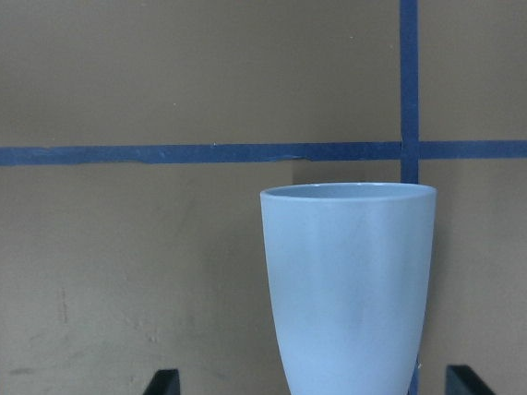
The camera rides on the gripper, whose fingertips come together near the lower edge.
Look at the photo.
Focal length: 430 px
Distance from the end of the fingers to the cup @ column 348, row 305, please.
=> Distance from the claw tips to the cup @ column 348, row 305 is estimated at 32 millimetres.
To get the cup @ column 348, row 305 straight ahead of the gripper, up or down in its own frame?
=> For pointing at the cup @ column 348, row 305, the required vertical shift in gripper coordinates is up.
